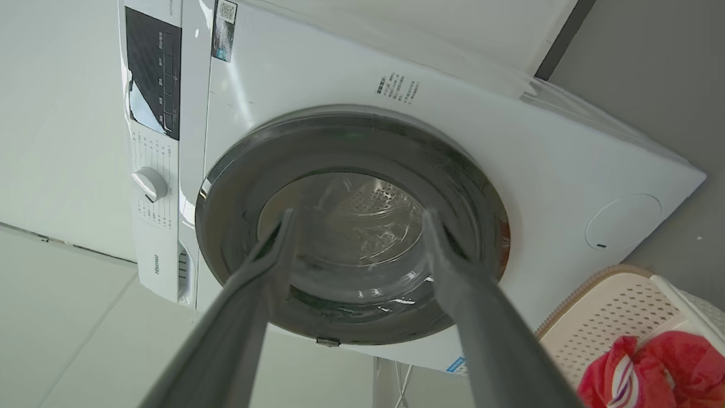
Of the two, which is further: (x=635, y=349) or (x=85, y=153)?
(x=85, y=153)

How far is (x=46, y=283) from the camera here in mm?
1117

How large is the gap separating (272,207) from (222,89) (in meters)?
0.185

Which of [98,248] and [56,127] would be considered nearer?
[56,127]

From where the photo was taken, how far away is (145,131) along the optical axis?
17.87 inches

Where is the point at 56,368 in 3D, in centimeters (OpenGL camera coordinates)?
(-95.0, -51.1, -92.2)

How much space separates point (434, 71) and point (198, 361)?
0.383m

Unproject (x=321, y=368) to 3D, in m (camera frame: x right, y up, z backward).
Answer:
(-0.180, -0.711, -1.372)

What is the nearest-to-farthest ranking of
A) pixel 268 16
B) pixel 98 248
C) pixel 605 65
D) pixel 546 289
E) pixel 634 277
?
pixel 268 16 < pixel 634 277 < pixel 546 289 < pixel 605 65 < pixel 98 248

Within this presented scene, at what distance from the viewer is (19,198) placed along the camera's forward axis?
115.0 cm

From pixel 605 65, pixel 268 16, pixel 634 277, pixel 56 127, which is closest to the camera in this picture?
pixel 268 16

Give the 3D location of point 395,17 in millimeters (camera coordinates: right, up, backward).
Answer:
(86, 502, -846)

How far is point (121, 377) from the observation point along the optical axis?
0.961 metres

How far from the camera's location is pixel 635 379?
1.401ft

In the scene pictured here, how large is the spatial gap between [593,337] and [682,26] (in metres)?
0.587

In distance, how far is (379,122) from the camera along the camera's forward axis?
0.366 metres

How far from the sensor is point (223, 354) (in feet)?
0.210

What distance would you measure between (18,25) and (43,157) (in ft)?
1.441

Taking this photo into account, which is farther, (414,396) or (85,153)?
(414,396)

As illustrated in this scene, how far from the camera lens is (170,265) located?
60.1 centimetres

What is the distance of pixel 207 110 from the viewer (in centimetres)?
41.8

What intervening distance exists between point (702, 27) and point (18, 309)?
1.963 meters

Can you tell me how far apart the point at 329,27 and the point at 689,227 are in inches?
23.62
